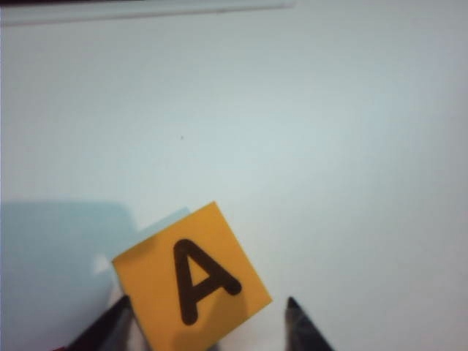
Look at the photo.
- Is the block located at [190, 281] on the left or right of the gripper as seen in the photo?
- Left
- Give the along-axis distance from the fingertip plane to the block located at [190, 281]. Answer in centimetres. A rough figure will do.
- 3 centimetres
